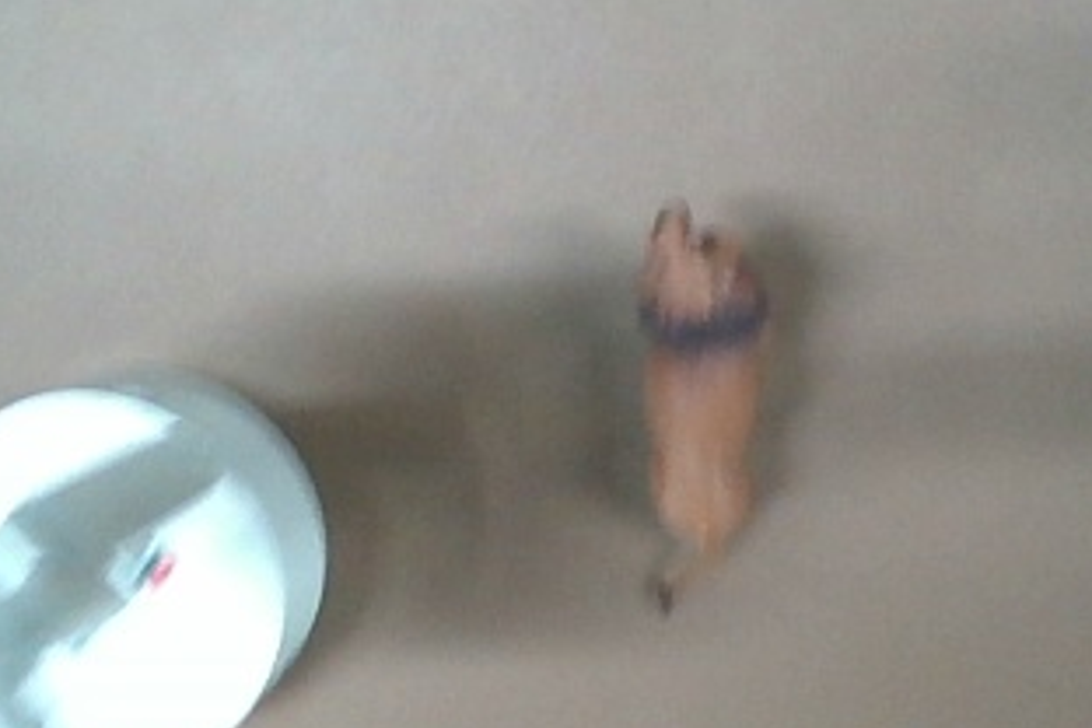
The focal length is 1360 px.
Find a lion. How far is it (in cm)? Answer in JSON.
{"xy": [701, 407], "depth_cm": 35.0}
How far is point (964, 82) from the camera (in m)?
0.382
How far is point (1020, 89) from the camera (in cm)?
38.0
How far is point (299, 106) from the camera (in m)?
0.402
